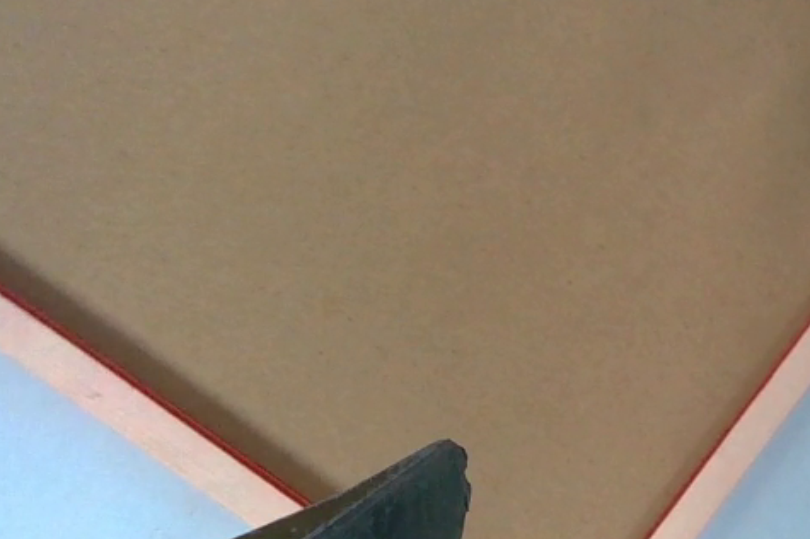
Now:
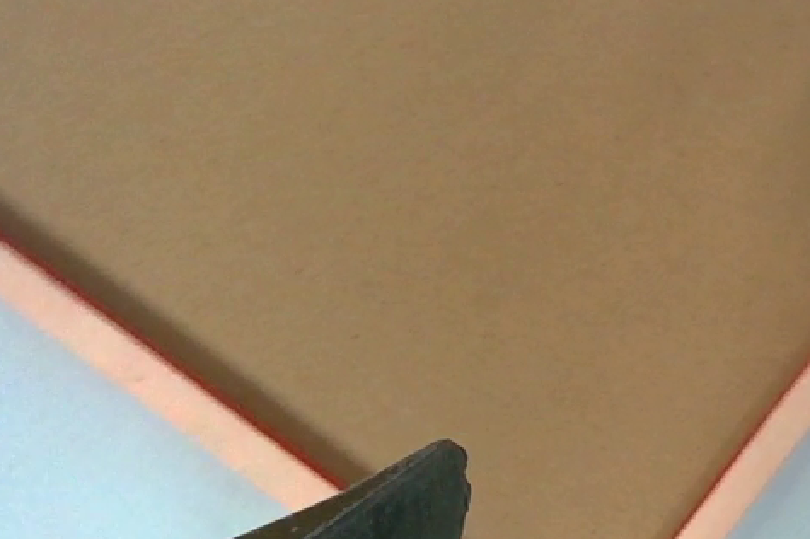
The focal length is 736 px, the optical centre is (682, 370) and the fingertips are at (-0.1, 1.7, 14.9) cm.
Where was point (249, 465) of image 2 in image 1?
[210, 481]
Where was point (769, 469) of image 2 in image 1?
[730, 482]
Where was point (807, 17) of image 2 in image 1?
[766, 44]
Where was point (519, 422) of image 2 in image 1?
[485, 436]
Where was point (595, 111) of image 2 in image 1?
[560, 132]
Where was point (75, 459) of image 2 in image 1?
[27, 477]
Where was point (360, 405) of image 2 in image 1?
[324, 421]
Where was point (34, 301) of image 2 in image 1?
out of view
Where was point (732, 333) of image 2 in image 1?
[694, 348]
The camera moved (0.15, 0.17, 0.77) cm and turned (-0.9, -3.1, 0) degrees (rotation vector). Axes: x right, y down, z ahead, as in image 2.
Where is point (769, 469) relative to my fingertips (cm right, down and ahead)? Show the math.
In image 1: (730, 482)
Lens distortion: small
With the camera's turn undone = (730, 482) rotated by (0.9, 3.1, 0) degrees = (770, 471)
Shift in y = 471 - 469 = 2 px, too small to triangulate
Estimated depth: about 30.1 cm
Right of the camera = (x - centre x) * depth / focal length = (769 - 682) * 30.1 / 736 = 3.6 cm
Down from the camera = (y - centre y) * depth / focal length = (469 - 370) * 30.1 / 736 = 4.0 cm
Offset = (right, down, depth) - fingertips = (3.6, 4.0, 30.1) - (-0.1, 1.7, 14.9) = (3.7, 2.3, 15.2) cm
Would closing now pinch that exact spot? no
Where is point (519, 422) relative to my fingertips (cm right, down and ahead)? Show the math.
In image 1: (485, 436)
Lens distortion: small
With the camera's turn undone = (485, 436) rotated by (0.9, 3.1, 0) degrees = (527, 424)
Shift in x = 527 - 519 = 8 px, too small to triangulate
Estimated depth: about 29.4 cm
Right of the camera = (x - centre x) * depth / focal length = (519 - 682) * 29.4 / 736 = -6.5 cm
Down from the camera = (y - centre y) * depth / focal length = (422 - 370) * 29.4 / 736 = 2.1 cm
Offset = (right, down, depth) - fingertips = (-6.5, 2.1, 29.4) - (-0.1, 1.7, 14.9) = (-6.4, 0.4, 14.5) cm
Would closing now pinch that exact spot? no
